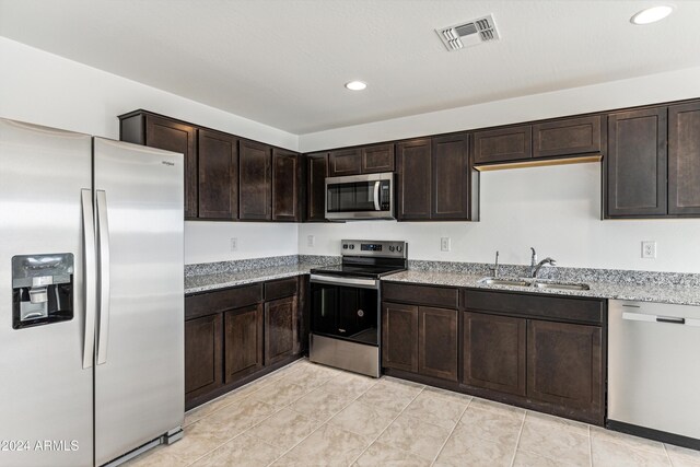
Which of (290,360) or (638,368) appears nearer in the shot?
(638,368)

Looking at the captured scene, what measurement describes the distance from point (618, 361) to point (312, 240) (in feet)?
10.3

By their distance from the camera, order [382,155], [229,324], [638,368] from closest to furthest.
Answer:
[638,368]
[229,324]
[382,155]

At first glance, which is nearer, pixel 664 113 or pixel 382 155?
pixel 664 113

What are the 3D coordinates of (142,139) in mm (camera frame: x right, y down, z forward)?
(-1442, -654, 2566)

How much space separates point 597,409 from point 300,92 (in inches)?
127

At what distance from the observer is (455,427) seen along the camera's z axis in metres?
2.54

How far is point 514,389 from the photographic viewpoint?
277cm

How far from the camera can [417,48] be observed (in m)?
2.35

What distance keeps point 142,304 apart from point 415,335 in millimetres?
2108

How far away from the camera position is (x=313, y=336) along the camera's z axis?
12.2 feet

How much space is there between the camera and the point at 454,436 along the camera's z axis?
2424mm

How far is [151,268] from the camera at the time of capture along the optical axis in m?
2.20

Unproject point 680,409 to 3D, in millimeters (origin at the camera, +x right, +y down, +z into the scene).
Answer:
(2044, 1088, 2279)

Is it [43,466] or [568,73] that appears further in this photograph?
[568,73]

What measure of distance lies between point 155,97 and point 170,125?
487 mm

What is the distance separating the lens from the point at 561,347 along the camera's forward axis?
8.55ft

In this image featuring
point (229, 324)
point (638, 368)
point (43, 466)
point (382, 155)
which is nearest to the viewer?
point (43, 466)

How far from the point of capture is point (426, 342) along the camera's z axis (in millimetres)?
3146

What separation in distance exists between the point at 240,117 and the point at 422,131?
74.2 inches

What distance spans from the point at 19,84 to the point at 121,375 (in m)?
1.89

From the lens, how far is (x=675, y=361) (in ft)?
7.50

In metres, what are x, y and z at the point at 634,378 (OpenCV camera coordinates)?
(1.85, 0.95, 2.40)
